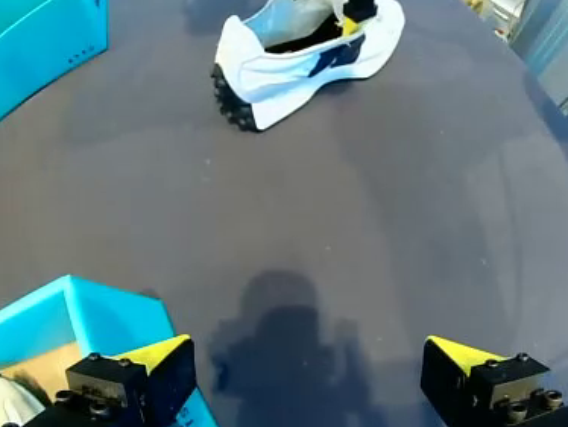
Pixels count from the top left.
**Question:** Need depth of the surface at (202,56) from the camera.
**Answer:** 39.6 centimeters

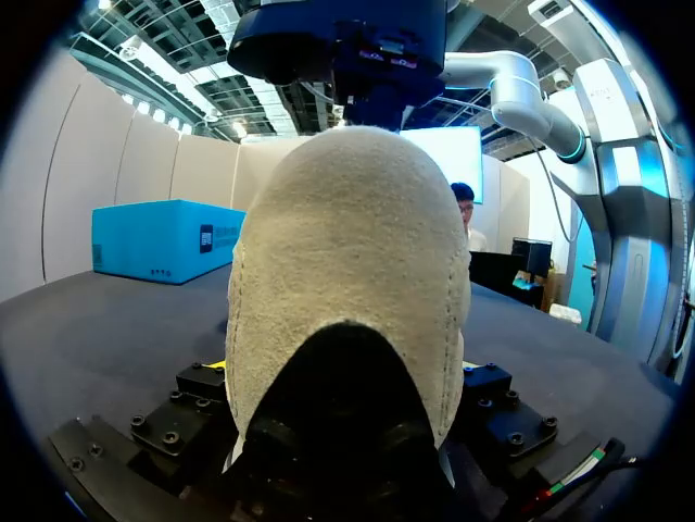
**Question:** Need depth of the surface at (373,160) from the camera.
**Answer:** 6.4 centimeters

